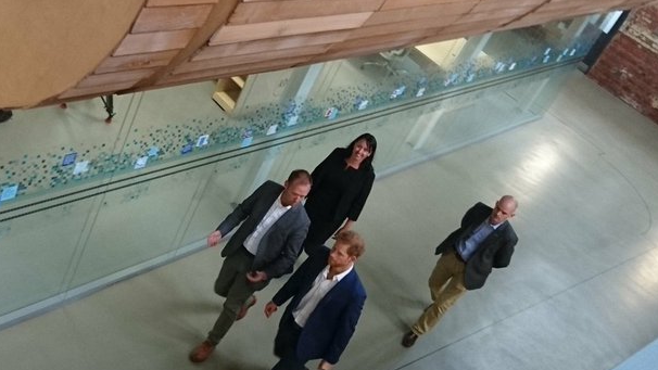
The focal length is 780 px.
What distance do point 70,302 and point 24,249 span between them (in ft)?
2.82

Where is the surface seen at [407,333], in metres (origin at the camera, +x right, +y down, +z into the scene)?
(0.69, 1.33, 7.23)

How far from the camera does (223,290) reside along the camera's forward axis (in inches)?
221

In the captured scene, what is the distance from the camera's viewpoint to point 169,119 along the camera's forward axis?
5.34 m

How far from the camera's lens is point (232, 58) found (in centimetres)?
335

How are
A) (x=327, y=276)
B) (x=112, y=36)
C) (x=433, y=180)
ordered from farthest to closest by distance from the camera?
(x=433, y=180) > (x=327, y=276) > (x=112, y=36)

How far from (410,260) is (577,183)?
4334mm

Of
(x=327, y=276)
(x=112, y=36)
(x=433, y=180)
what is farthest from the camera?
(x=433, y=180)

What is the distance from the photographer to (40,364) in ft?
17.5

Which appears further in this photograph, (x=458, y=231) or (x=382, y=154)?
(x=382, y=154)

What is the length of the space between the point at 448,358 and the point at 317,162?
217cm

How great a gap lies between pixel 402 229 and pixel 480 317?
1.24 m

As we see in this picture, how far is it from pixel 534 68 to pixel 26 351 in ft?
25.7

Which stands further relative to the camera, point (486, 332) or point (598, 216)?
point (598, 216)

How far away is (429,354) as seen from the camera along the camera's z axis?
7243 millimetres

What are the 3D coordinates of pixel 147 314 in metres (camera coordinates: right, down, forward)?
(-1.43, 1.01, 6.09)

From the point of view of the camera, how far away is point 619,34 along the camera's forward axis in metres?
15.2

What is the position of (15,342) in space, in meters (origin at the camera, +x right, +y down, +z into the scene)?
(-2.22, 1.12, 5.40)

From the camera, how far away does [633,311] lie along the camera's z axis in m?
9.28

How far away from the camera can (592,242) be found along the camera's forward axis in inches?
405

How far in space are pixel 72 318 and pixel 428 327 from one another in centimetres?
312

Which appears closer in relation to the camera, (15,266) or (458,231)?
(15,266)

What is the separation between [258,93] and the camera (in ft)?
19.9
